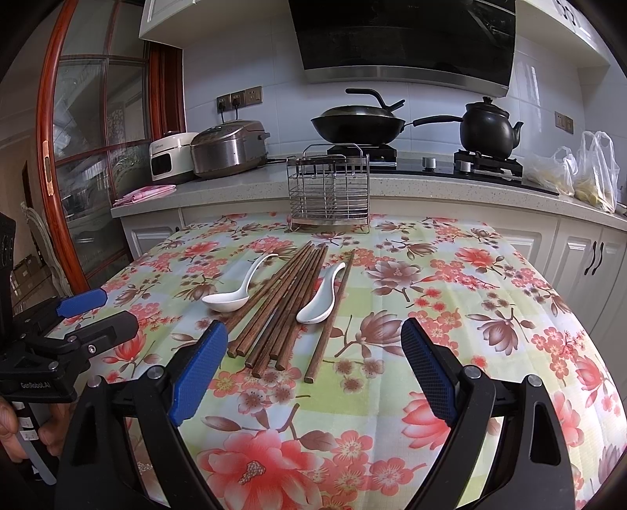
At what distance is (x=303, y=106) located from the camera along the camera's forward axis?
95.2cm

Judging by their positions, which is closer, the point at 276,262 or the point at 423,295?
the point at 423,295

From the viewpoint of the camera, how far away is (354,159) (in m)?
0.395

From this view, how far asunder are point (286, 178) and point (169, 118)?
3.444 feet

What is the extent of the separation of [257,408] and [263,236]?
1.234 ft

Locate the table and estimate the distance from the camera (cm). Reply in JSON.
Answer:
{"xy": [470, 297], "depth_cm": 25.8}

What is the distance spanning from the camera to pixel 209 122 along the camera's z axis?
1.055 metres

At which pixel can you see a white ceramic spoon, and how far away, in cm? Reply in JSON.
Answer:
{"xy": [227, 301], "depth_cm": 26.4}

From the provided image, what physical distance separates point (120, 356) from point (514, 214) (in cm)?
81.8

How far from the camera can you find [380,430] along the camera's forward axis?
0.138 m

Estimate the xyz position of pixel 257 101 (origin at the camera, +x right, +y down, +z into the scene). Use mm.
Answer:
(-279, -766, 965)

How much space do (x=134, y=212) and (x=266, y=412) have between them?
0.849 meters

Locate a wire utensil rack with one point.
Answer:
(329, 192)

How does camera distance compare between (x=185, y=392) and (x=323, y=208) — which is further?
(x=323, y=208)

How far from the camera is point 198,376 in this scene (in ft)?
0.252

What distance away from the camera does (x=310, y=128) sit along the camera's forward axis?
0.997 metres

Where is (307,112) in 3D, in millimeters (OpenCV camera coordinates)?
(-37, -674, 964)

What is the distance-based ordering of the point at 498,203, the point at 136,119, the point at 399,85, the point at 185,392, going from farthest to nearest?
the point at 136,119, the point at 399,85, the point at 498,203, the point at 185,392

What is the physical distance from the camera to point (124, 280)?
36.4 centimetres

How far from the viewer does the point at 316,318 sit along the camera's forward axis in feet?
0.778
